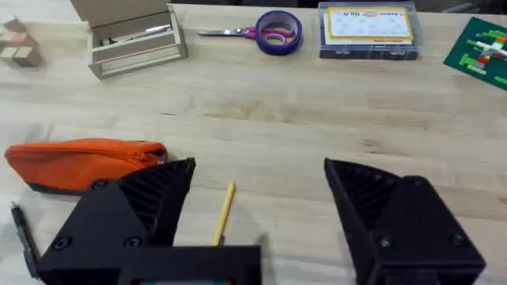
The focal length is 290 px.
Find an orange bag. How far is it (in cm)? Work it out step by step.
Location: (59, 166)
Edge pixels: (16, 172), (166, 159)
Apparent span = √((166 − 16)² + (172 − 159)²) = 151 px
Physical span ≈ 22.9 cm
Depth = focal length × physical span / apparent span = 290 × 22.9 / 151 = 44.0 cm
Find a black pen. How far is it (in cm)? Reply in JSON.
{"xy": [30, 252], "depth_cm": 42.5}
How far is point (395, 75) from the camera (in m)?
0.555
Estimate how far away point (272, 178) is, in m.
0.467
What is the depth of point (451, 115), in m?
0.504
